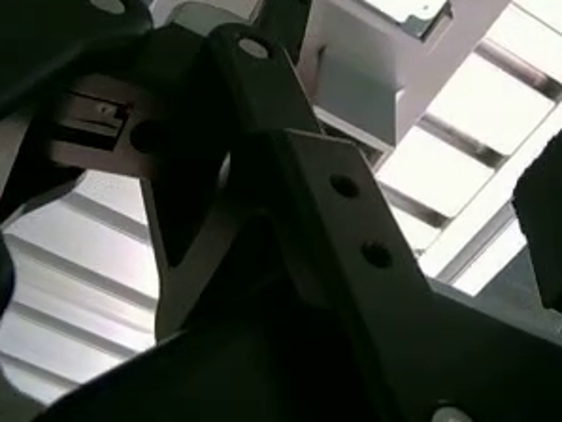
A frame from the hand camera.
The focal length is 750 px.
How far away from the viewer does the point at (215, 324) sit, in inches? That's 3.0 inches.
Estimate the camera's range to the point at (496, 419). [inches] About 2.7 inches.
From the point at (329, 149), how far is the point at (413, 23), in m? Looks like 0.177 metres.
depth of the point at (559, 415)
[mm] 78 millimetres or so.
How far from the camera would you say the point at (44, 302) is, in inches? Roughly 15.4 inches.
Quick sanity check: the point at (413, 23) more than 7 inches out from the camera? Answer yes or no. Yes
